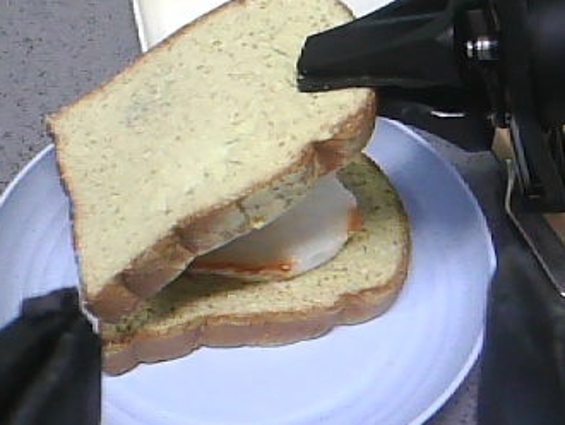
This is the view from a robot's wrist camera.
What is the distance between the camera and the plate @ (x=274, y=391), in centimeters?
The camera is separated from the plate @ (x=274, y=391) by 35.2 centimeters.
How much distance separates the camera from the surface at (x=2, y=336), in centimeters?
The surface at (x=2, y=336) lies at roughly 9.1 centimeters from the camera.
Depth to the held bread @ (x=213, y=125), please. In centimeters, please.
The depth of the held bread @ (x=213, y=125) is 32.3 centimeters.
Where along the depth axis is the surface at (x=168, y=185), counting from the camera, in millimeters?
From the viewpoint of this photo, the surface at (x=168, y=185) is 317 millimeters away.
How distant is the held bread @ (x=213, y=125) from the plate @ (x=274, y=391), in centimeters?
As the crow flies, the plate @ (x=274, y=391) to the held bread @ (x=213, y=125) is 11.3 centimeters.
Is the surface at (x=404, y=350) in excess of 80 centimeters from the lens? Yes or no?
No.
